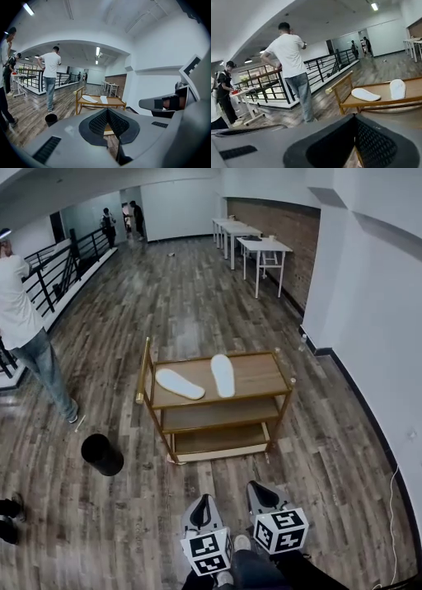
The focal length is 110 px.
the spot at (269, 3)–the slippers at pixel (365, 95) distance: 2.86 m
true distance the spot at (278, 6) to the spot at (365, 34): 4.28 m
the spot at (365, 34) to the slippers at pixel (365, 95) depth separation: 4.11 m
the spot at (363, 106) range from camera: 0.58 m
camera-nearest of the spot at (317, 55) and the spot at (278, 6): The spot at (278, 6)
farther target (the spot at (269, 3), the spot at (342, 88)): The spot at (342, 88)
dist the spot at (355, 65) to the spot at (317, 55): 2.00 m
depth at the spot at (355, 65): 5.32 m
